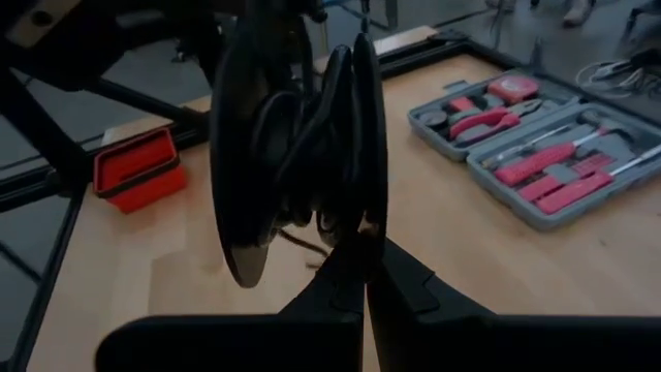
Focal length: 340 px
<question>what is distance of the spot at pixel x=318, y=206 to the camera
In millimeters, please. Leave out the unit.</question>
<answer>106</answer>
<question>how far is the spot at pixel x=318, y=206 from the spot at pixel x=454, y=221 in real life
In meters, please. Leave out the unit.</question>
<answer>0.298</answer>
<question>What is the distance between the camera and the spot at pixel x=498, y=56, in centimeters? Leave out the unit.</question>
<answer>59.1</answer>
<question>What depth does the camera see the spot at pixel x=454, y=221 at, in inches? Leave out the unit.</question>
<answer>14.5</answer>
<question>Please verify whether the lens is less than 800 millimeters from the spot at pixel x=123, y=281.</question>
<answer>yes</answer>
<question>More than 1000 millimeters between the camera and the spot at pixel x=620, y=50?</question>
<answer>yes</answer>
